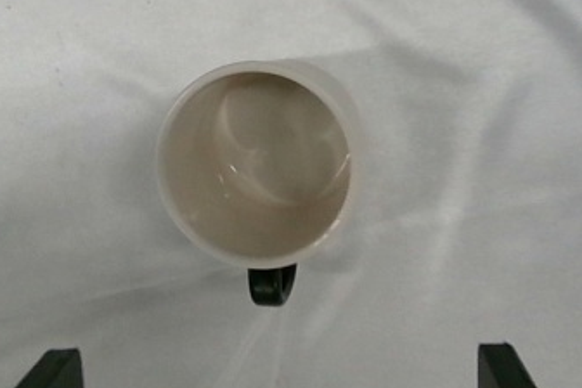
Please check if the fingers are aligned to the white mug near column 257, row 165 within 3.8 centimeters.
yes

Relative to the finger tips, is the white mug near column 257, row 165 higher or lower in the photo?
higher

